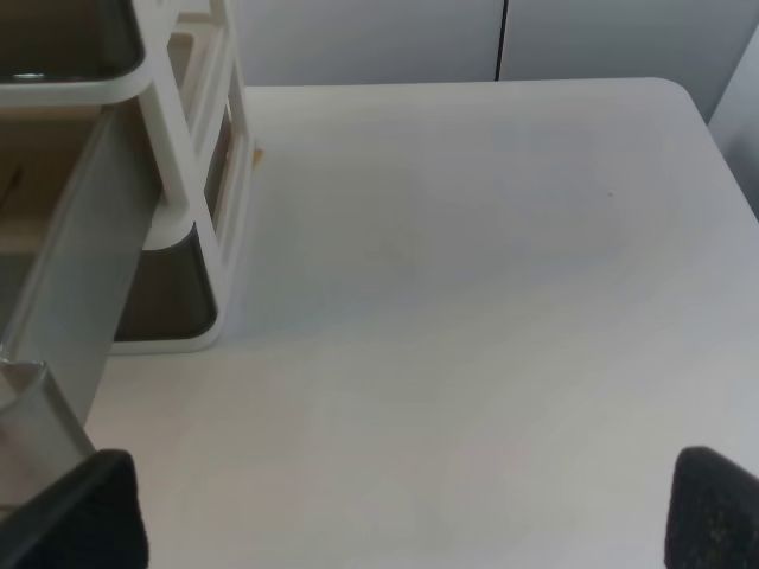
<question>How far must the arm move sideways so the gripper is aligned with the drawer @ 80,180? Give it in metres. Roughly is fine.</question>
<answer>The side-to-side move that centers the gripper on the drawer @ 80,180 is 0.12 m left.</answer>
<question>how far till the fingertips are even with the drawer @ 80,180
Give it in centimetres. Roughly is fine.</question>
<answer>Along where the gripper points, the separation between its tips and the drawer @ 80,180 is 20 cm.</answer>
